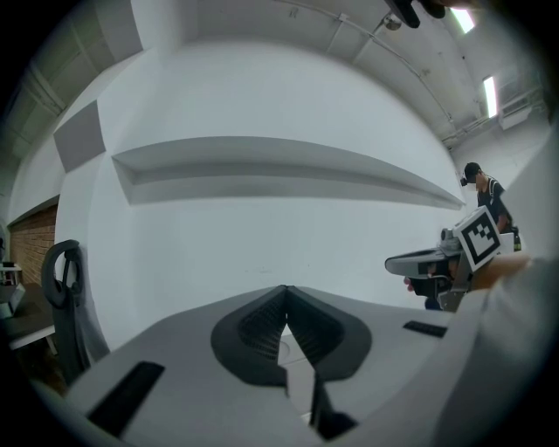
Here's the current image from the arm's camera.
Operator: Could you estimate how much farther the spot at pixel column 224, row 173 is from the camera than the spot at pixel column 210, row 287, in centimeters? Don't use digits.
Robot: seven centimetres
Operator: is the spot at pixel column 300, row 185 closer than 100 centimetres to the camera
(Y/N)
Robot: Y
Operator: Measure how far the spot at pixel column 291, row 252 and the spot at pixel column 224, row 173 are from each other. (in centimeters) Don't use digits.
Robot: forty-one centimetres
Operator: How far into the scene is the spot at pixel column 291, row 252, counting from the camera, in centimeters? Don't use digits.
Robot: fifty centimetres
